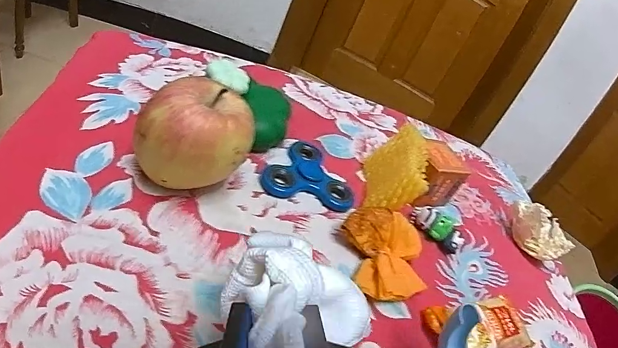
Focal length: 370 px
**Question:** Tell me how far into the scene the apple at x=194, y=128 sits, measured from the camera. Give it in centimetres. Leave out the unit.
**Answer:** 19.4

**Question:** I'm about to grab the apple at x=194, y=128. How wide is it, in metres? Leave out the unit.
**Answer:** 0.071

